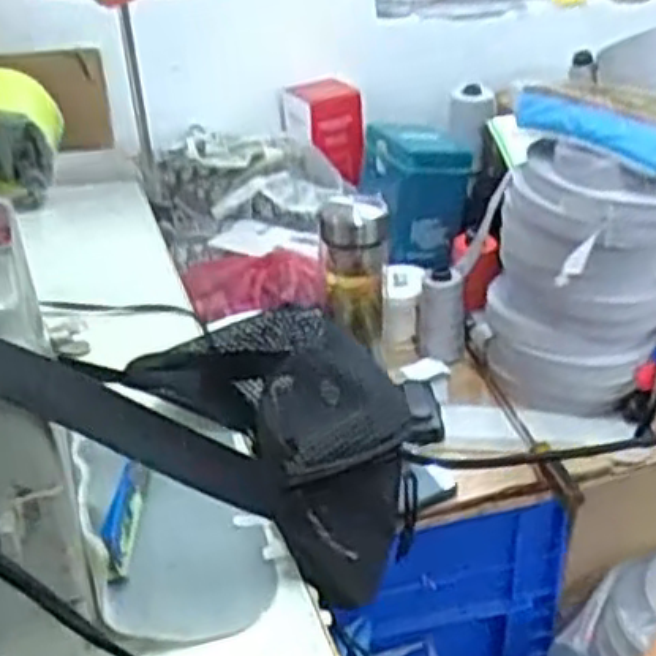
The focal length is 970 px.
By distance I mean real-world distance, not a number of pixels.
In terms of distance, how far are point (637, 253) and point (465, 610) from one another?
43.7 cm

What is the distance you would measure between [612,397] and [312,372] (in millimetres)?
576

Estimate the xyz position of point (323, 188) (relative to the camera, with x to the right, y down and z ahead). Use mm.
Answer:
(-4, -186, 1341)

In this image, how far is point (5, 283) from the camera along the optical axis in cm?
42.2

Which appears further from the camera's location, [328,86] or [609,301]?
[328,86]

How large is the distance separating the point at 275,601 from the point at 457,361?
691 millimetres

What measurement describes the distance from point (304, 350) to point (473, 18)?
1.032m

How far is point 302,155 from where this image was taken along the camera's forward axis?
1345 millimetres

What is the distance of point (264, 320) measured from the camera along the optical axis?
2.037 ft

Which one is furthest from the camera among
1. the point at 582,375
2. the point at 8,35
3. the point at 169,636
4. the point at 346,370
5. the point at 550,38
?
the point at 550,38

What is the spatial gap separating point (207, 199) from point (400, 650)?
25.66 inches

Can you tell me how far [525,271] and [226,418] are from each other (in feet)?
1.762

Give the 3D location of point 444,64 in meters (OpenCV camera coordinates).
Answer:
(0.175, -0.387, 1.464)

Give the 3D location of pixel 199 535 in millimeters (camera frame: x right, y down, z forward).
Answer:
(-69, 112, 528)

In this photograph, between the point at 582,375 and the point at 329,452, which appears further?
the point at 582,375

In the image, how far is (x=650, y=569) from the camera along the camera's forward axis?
43.87 inches

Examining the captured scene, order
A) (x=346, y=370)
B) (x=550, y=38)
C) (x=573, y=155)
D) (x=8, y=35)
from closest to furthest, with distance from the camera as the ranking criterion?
1. (x=346, y=370)
2. (x=573, y=155)
3. (x=8, y=35)
4. (x=550, y=38)

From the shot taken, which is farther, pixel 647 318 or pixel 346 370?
pixel 647 318

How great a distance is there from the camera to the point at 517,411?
1.064 meters

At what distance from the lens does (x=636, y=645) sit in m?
1.034

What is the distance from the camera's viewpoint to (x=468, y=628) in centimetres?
107.9

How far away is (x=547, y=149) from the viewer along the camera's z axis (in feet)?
3.343

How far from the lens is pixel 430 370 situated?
3.728 ft
